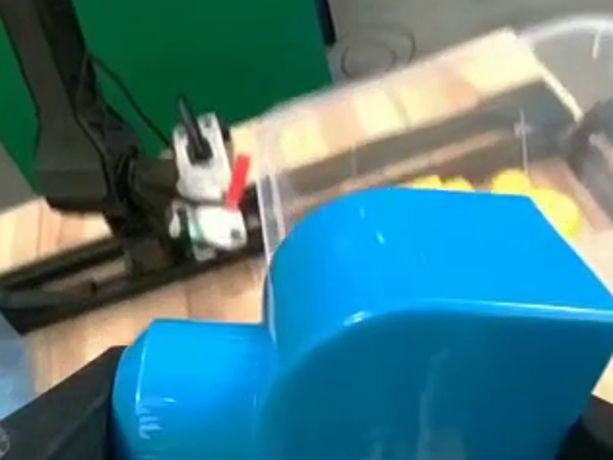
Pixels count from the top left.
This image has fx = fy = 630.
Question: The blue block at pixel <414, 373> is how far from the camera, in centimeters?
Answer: 7 cm

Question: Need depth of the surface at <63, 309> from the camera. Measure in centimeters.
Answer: 56 cm

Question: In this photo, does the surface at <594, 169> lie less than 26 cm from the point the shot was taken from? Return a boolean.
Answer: false

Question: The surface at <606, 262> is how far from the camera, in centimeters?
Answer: 34 cm

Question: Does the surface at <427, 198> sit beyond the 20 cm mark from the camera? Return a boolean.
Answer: false

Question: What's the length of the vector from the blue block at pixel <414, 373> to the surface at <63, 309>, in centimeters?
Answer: 55 cm

